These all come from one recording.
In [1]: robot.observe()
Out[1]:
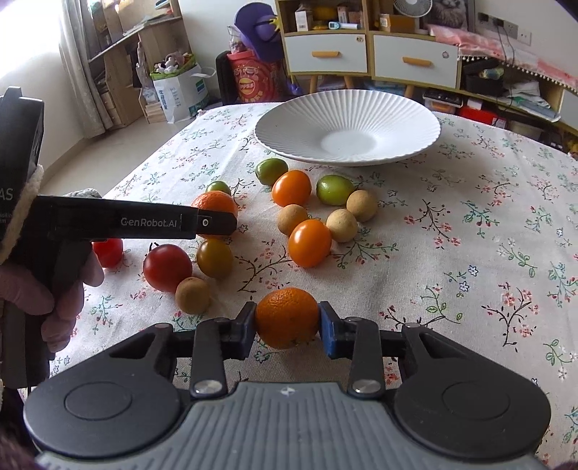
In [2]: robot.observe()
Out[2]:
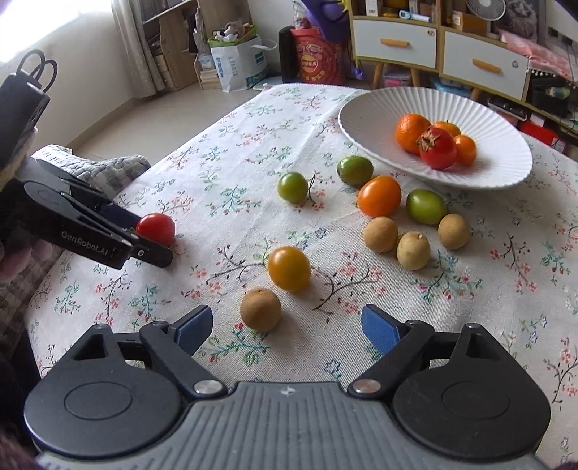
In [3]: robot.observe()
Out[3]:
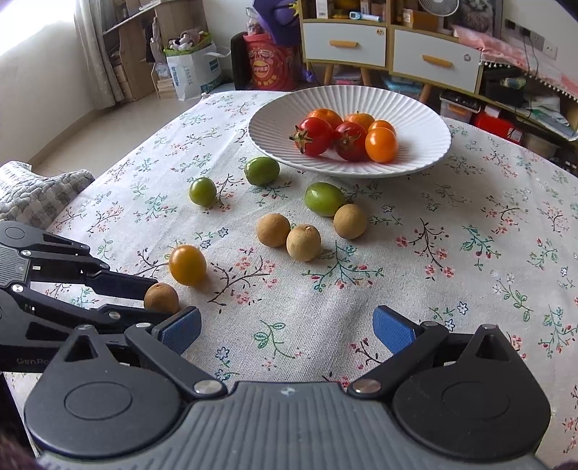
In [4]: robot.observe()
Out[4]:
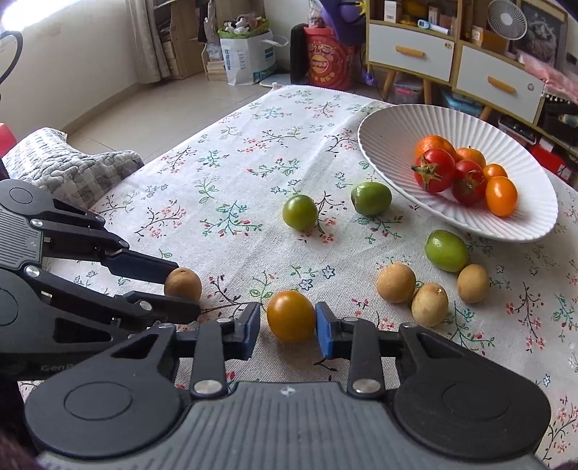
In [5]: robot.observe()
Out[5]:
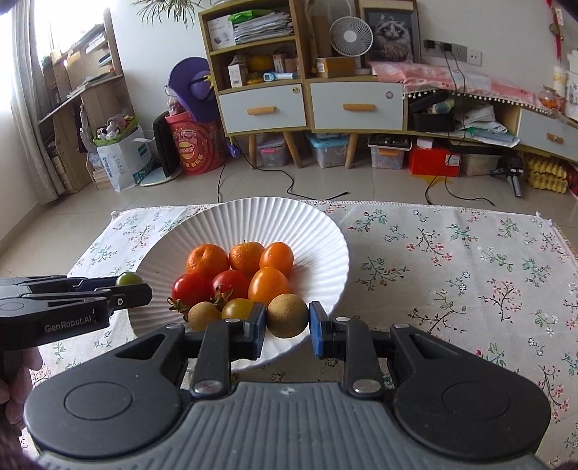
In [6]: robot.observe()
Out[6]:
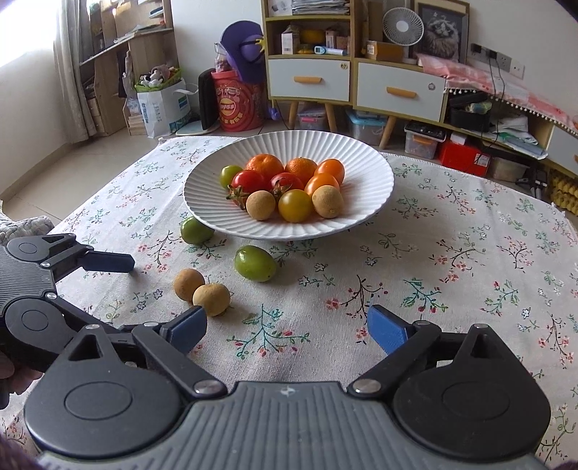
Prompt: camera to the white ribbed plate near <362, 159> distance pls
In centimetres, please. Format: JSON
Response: {"estimate_cm": 28.0}

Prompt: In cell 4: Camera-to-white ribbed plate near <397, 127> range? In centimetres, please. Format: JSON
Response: {"estimate_cm": 24.7}

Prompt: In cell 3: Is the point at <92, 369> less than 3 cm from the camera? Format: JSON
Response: {"estimate": false}

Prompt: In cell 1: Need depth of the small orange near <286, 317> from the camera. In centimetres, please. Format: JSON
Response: {"estimate_cm": 12.1}

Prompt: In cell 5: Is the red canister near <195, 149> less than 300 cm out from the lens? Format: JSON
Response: {"estimate": true}

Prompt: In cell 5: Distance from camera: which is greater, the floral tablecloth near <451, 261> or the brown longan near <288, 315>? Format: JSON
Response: {"estimate": "floral tablecloth"}

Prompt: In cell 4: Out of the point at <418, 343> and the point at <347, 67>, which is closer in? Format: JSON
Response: {"estimate": "point at <418, 343>"}

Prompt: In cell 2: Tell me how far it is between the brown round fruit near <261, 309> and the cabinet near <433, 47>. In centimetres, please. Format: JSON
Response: {"estimate_cm": 114.6}

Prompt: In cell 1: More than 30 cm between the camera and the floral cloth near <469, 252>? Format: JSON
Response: {"estimate": false}

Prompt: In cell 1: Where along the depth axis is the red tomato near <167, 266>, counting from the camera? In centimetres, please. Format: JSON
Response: {"estimate_cm": 18.6}

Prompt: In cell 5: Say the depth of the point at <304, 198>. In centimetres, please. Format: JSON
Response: {"estimate_cm": 100.0}

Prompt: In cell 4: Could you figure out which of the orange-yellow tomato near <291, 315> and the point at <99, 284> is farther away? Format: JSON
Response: {"estimate": "point at <99, 284>"}

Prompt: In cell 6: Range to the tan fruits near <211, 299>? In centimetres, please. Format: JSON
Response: {"estimate_cm": 18.2}

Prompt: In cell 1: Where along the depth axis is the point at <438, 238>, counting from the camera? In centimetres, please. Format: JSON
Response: {"estimate_cm": 19.4}

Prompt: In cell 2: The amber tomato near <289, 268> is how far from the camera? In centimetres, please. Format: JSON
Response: {"estimate_cm": 17.0}

